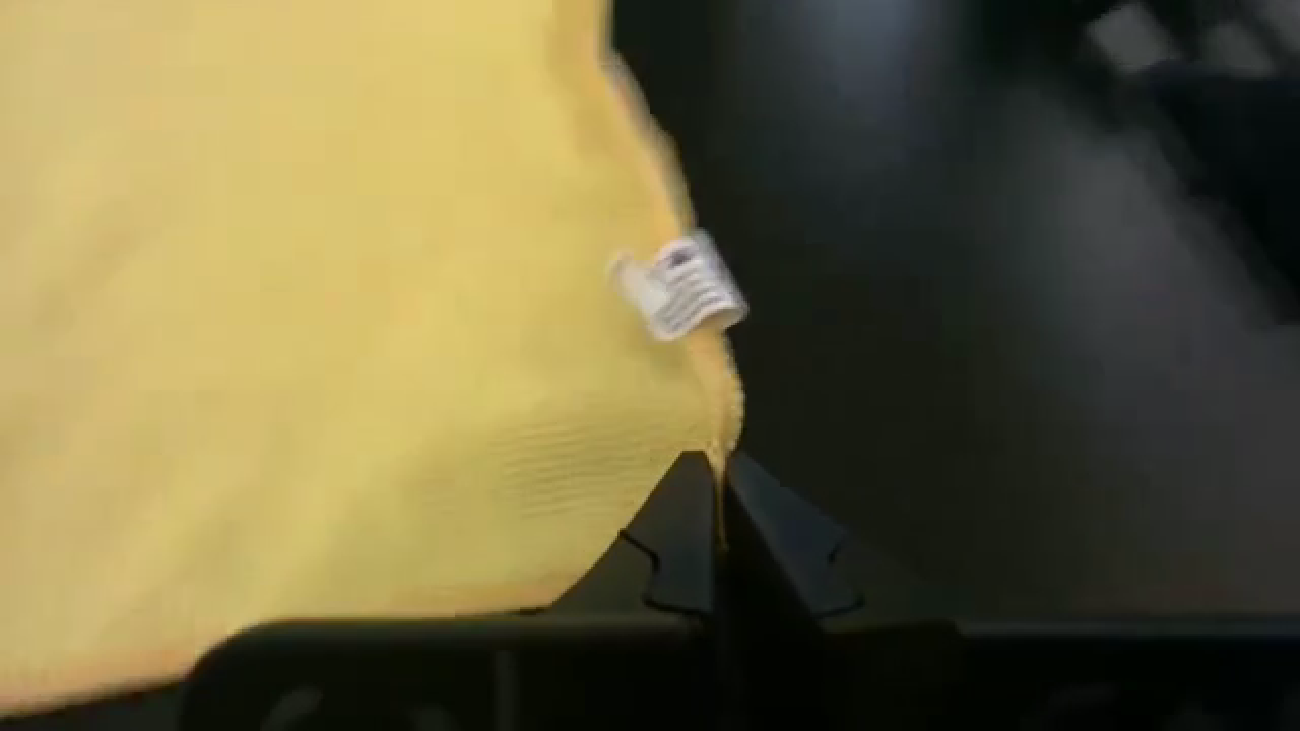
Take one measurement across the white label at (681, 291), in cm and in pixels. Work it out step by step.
Actual span ≈ 1.9 cm
Edge pixels: (666, 246), (695, 330)
Span in pixels = √((695 − 666)² + (330 − 246)²) = 89 px
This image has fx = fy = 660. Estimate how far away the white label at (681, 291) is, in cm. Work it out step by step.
Depth = focal length × actual span ÷ span in pixels = 660 × 1.9 ÷ 89 = 14.1 cm
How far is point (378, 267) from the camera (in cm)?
14.9
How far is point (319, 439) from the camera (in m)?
0.130
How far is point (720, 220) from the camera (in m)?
0.169
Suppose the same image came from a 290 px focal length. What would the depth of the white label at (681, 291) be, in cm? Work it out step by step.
Depth = focal length × actual span ÷ span in pixels = 290 × 1.9 ÷ 89 = 6.2 cm
